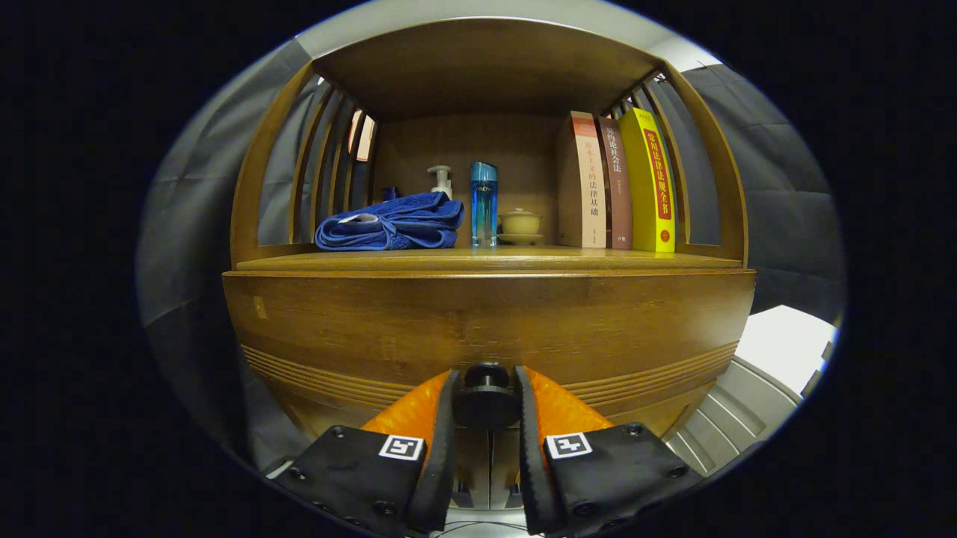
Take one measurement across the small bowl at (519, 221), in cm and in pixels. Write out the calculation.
Real span ≈ 7.4 cm
Edges: (500, 220), (539, 222)
Apparent span = √((539 - 500)² + (222 - 220)²) = 39 px
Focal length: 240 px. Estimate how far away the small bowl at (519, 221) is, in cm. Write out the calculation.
Depth = focal length × real span / apparent span = 240 × 7.4 / 39 = 45.5 cm
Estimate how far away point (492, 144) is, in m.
0.487
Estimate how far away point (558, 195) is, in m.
0.484
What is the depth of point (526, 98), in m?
0.394
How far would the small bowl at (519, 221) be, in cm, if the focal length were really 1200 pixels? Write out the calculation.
Depth = focal length × real span / apparent span = 1200 × 7.4 / 39 = 227.7 cm
